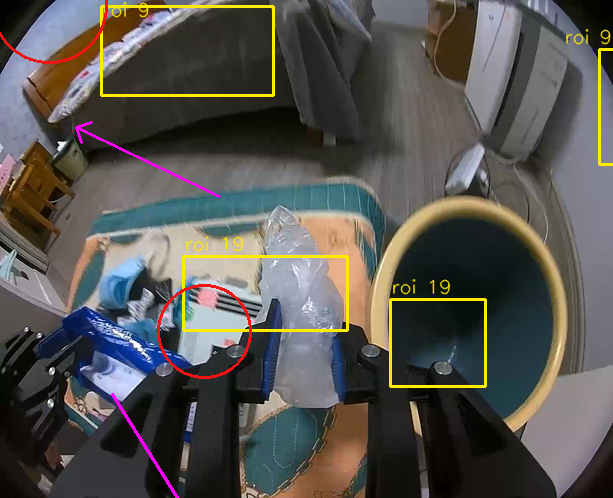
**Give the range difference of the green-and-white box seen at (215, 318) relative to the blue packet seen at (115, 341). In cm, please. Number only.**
6.4

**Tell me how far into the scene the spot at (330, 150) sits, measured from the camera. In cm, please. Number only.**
64.6

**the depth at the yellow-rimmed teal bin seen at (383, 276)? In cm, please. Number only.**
19.1

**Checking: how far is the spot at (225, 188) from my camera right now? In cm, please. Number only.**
63.5

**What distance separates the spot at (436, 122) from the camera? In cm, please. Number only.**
66.9

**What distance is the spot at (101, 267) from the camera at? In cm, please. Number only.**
28.9

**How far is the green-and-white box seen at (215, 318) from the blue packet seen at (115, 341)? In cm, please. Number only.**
9.0

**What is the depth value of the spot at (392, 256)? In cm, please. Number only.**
19.8

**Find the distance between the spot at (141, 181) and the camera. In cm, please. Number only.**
74.5

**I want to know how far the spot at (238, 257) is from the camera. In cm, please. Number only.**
25.5

